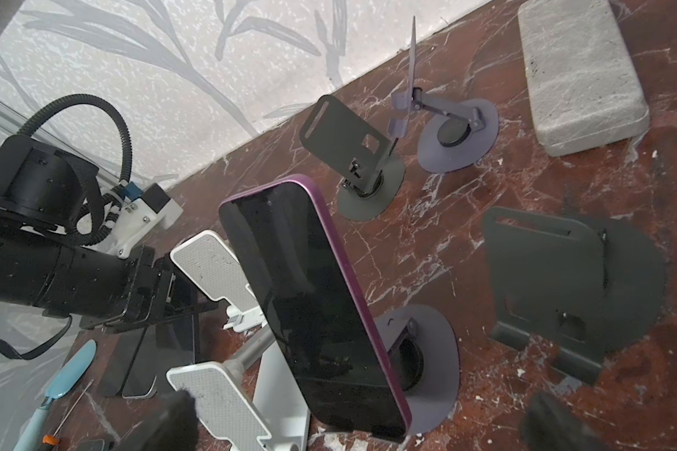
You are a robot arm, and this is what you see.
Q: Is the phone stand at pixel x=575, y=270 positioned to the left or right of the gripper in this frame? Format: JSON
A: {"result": "right"}
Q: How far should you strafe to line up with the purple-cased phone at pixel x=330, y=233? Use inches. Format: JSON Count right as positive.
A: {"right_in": -0.5}
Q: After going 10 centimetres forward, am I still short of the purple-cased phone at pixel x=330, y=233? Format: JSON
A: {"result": false}
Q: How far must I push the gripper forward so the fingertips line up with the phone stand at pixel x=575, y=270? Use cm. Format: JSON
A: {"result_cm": 8.2}
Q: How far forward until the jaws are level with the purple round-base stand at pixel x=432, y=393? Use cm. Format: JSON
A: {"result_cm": 10.3}
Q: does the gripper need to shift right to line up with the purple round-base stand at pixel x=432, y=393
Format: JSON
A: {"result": true}
